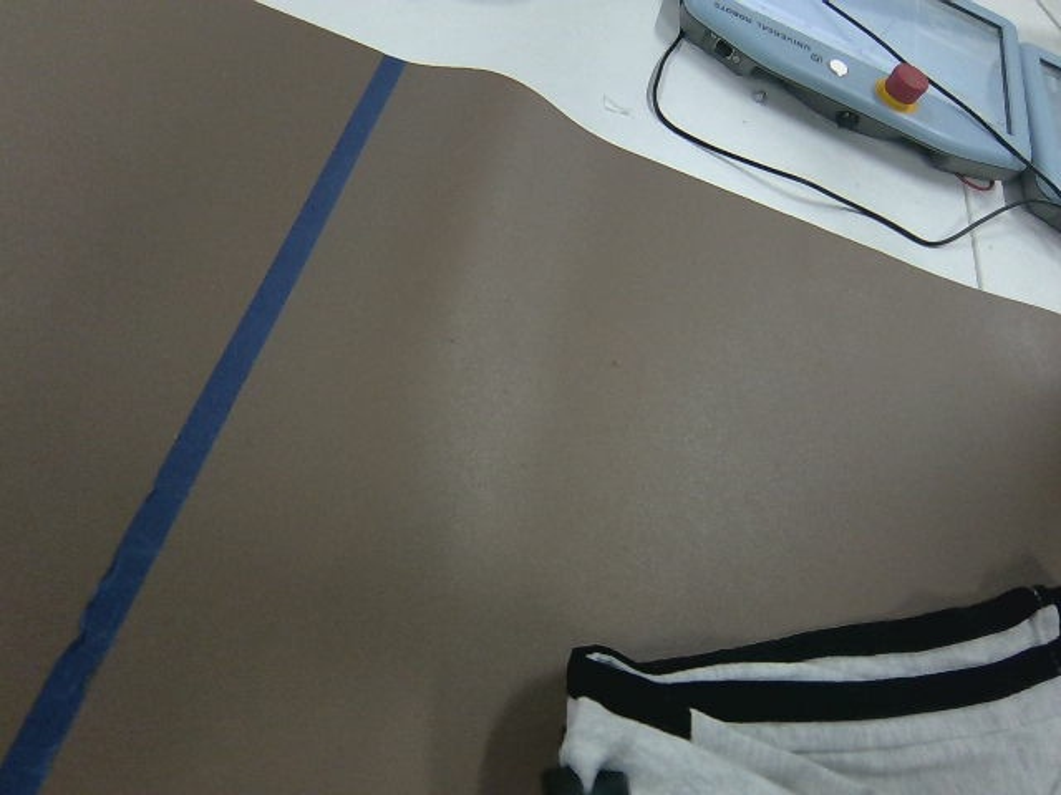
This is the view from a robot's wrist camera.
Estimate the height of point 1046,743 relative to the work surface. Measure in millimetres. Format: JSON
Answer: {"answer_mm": 0}
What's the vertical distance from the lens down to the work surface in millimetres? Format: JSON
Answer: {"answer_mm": 220}
